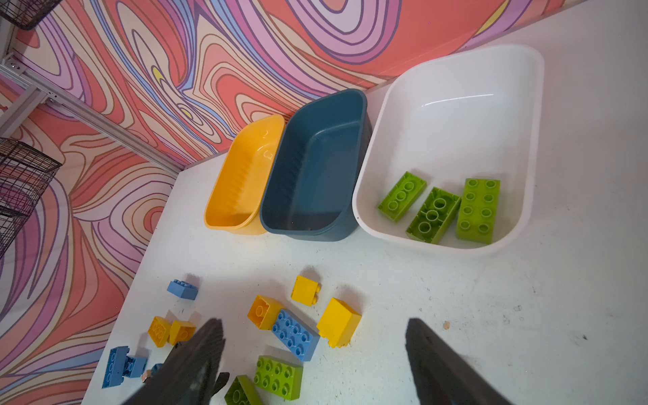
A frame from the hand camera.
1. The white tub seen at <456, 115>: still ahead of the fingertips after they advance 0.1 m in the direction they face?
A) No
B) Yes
B
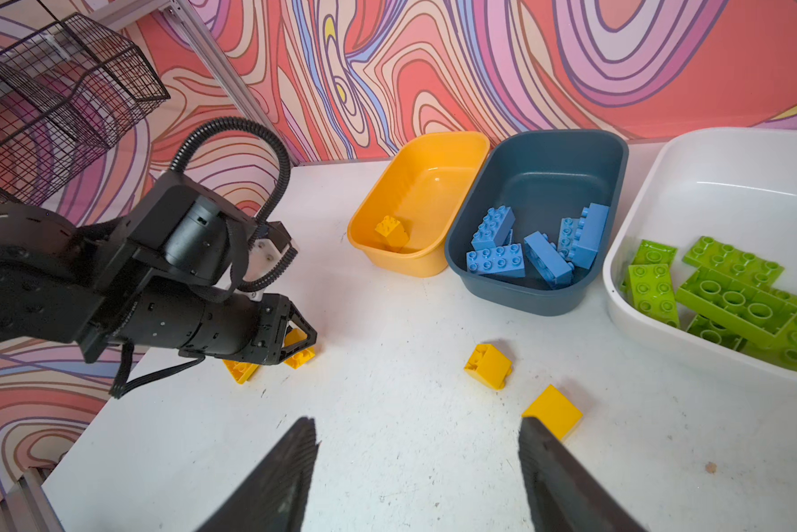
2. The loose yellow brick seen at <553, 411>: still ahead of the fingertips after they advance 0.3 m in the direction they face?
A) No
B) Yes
A
